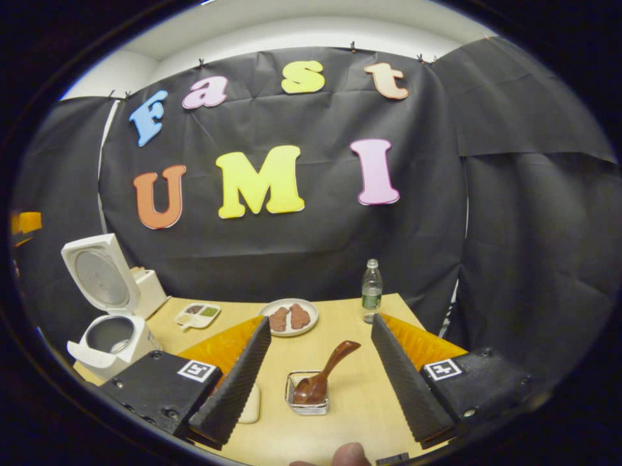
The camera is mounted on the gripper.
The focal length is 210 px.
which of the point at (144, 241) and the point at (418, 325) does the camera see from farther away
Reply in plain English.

The point at (144, 241) sits farther back.

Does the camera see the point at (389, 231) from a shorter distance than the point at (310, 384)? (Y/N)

N.

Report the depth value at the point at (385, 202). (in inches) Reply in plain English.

Around 30.7 in.

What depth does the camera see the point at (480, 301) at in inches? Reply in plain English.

That's 25.7 in.

